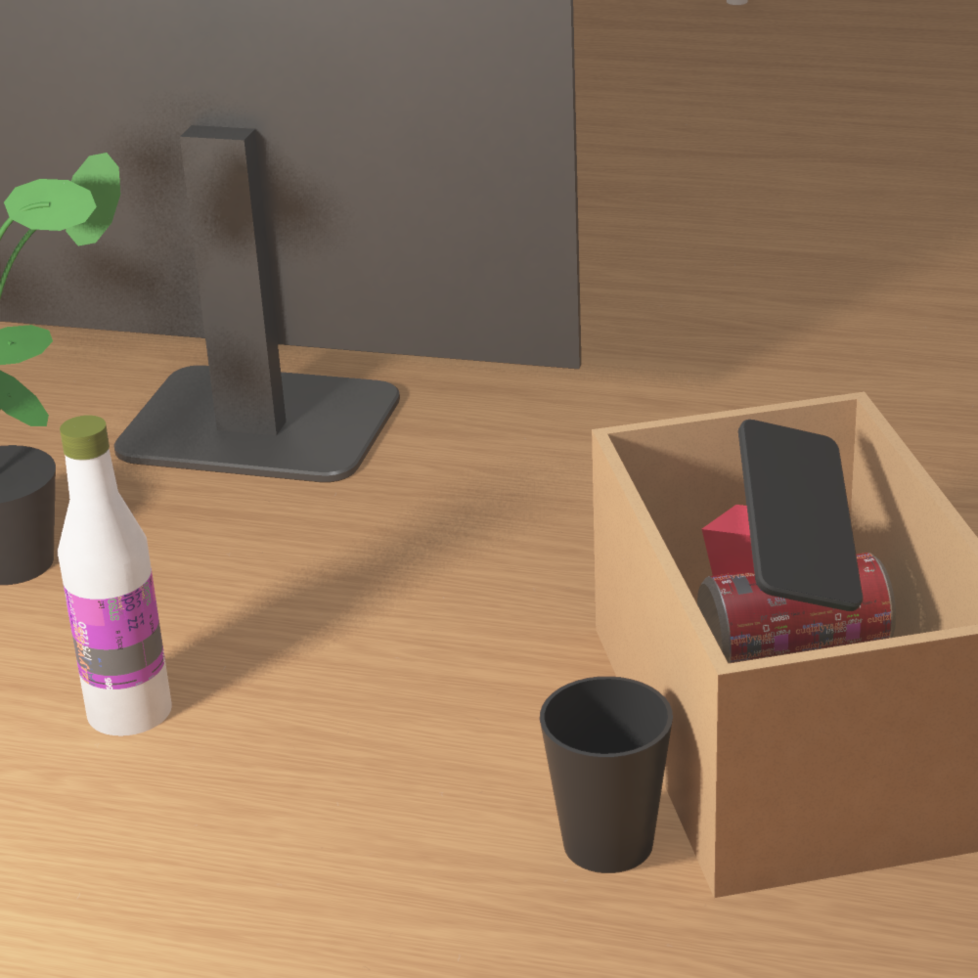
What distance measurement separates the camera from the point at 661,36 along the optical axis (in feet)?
8.771

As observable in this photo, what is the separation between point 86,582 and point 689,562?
1.424ft

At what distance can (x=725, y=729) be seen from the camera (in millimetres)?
1218

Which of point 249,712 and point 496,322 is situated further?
point 496,322

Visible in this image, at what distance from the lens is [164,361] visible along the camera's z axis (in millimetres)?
1944

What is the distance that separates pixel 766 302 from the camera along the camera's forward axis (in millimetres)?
1995

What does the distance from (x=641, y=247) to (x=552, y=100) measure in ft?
1.748

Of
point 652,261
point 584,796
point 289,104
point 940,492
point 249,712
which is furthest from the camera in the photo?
point 652,261

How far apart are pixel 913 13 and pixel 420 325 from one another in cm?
125.3

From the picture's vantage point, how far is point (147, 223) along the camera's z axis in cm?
174.6

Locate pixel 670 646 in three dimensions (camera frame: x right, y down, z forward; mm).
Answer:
(114, 99, 1305)

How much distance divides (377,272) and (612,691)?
1.744 feet

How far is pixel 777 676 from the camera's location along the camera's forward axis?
3.956 ft

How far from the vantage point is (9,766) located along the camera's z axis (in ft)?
4.683

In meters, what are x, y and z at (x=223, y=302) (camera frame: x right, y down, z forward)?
(-0.222, -0.156, 1.735)

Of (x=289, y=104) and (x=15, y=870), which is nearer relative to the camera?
(x=15, y=870)

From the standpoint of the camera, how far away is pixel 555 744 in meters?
1.259
